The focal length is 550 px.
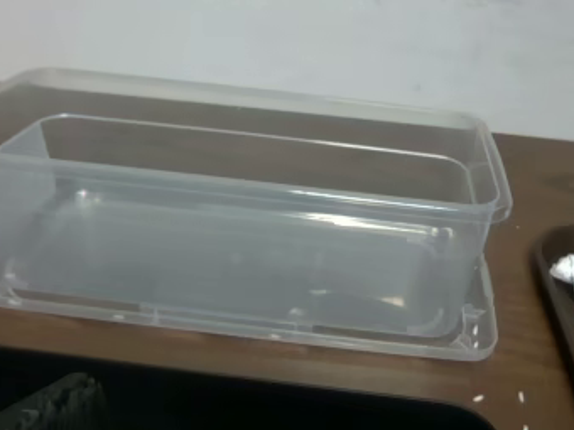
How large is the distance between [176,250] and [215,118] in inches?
4.80

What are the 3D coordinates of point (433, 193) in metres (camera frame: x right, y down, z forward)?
(0.104, -0.016, 0.381)

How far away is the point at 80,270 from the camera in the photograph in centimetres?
34.6

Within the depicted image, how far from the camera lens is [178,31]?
601mm

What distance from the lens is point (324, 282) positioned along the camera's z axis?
31.7 cm

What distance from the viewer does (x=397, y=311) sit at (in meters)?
0.319

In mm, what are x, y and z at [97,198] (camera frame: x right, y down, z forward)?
(-101, -9, 311)

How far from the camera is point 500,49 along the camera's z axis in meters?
0.547

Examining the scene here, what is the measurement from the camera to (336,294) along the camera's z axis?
0.319 metres

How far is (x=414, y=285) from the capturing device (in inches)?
12.09

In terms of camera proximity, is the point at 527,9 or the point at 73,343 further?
the point at 527,9

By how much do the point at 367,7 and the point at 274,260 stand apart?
1.138 feet

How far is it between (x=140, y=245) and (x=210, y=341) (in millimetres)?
69

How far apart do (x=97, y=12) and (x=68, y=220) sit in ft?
1.191

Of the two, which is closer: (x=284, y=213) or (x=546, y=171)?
(x=284, y=213)

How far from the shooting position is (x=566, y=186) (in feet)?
1.615

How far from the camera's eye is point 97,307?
351 millimetres

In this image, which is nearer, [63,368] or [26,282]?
[63,368]

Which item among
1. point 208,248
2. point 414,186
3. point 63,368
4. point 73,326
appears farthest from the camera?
point 414,186

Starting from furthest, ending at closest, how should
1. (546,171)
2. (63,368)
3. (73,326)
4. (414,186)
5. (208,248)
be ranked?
(546,171), (414,186), (73,326), (208,248), (63,368)

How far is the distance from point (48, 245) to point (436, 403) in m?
0.239

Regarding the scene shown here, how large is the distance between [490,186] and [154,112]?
24.7 cm

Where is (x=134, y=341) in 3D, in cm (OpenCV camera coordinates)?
(-8.7, 7.3, 33.2)
